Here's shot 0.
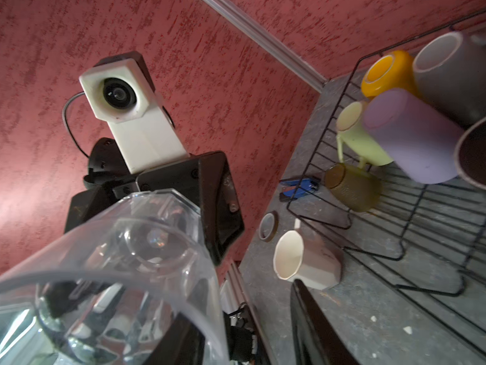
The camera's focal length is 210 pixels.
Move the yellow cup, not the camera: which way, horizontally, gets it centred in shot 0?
left

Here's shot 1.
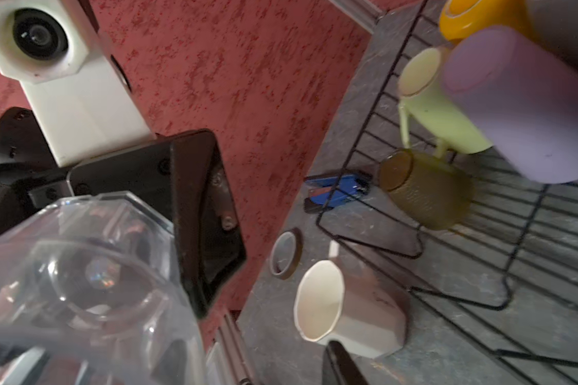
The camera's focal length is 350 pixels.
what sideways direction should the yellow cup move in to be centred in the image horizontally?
left

